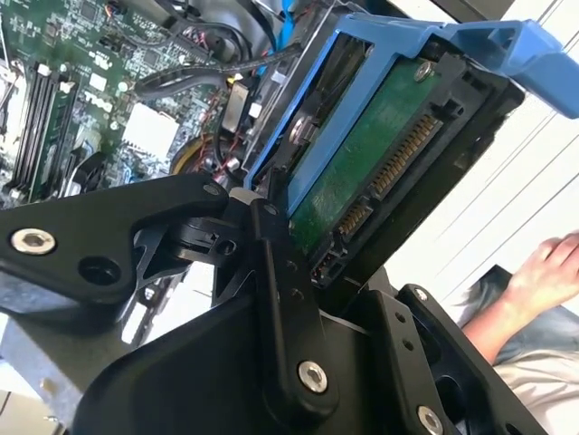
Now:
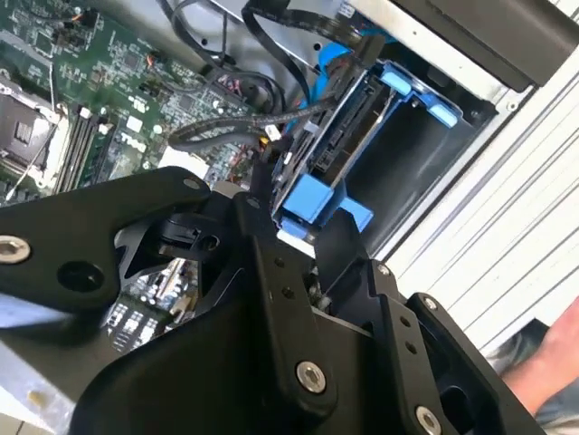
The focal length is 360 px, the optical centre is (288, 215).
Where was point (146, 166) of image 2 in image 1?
[113, 126]
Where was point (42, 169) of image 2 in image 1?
[2, 133]
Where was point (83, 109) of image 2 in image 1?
[41, 66]
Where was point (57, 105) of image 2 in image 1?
[11, 62]
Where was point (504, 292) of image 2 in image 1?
[471, 240]
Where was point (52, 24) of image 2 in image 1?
out of view
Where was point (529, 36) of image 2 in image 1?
out of view
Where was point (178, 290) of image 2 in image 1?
hidden
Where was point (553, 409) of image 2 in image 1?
[513, 347]
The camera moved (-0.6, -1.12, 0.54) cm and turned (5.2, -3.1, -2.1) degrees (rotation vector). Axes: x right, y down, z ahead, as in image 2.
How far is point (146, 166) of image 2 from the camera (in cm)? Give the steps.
In image 1: (113, 126)
Lens distortion: small
Corrected for the turn = (113, 126) rotated by (-5.2, 3.1, 2.1) degrees = (142, 156)
Shift in y = 156 - 166 = -10 px
Pixels from centre = 156 - 215 = -59 px
Depth = (focal length * move down - pixels from centre * move ahead) / shift = (360 * (-1.12) - (-59) * 0.54) / (-10) = (-403.2 - (-31.86)) / (-10) = -371.34 / (-10) = 37.1 cm
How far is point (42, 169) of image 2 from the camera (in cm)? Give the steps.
In image 1: (2, 133)
Lens distortion: small
Corrected for the turn = (2, 133) rotated by (-5.2, 3.1, 2.1) degrees = (39, 160)
Shift in y = 160 - 169 = -9 px, too small to triangulate
Estimated depth ≈ 37.5 cm
